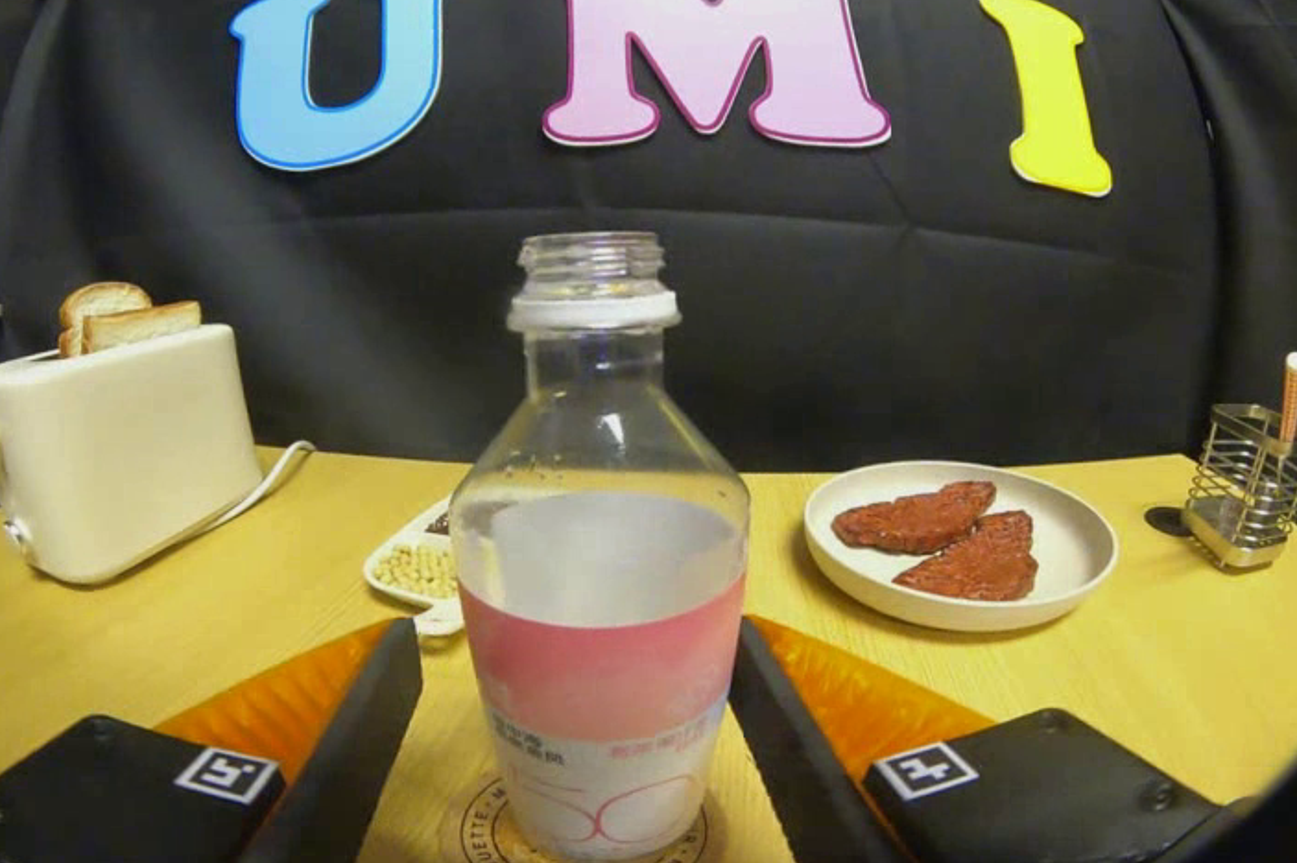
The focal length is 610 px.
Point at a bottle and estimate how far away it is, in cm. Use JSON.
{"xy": [604, 495], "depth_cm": 9.9}
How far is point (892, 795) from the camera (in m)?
0.060
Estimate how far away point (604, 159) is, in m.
0.545
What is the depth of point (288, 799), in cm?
6.5
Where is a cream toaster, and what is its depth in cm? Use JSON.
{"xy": [111, 430], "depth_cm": 30.9}
